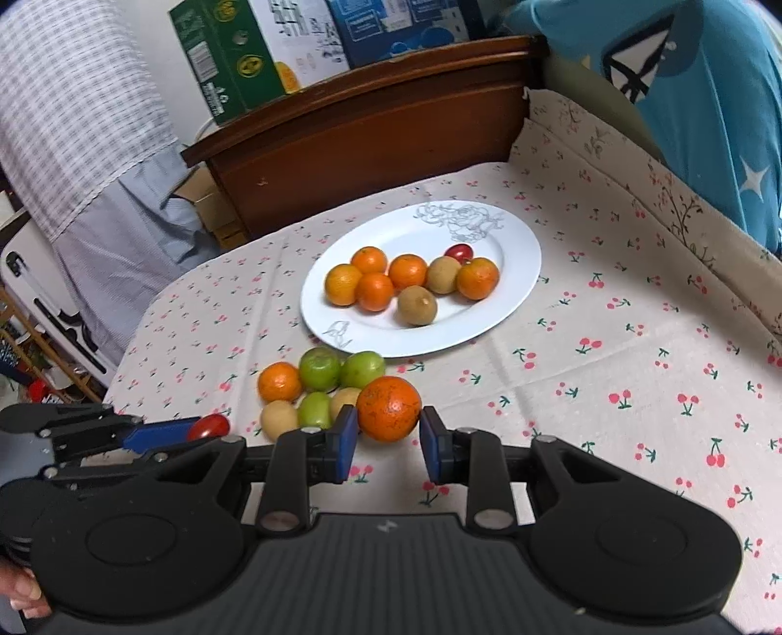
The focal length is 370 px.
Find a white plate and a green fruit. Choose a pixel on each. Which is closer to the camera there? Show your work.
White plate: at (424, 230), depth: about 34.8 cm
Green fruit: at (362, 367), depth: about 21.8 cm
Comparison: 21.8 < 34.8
Closer to the camera: green fruit
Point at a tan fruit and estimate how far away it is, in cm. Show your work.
Location: (441, 274)
Edges: (427, 271), (456, 278)
Apparent size = sqrt((456 - 427)^2 + (278 - 271)^2) = 30 px
Physical size: about 2.2 cm
Depth = focal length * physical size / apparent size = 370 * 2.2 / 30 = 27.1 cm
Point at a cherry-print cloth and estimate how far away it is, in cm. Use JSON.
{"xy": [641, 349], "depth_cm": 18.4}
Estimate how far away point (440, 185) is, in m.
0.412
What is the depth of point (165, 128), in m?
0.587
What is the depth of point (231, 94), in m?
0.353
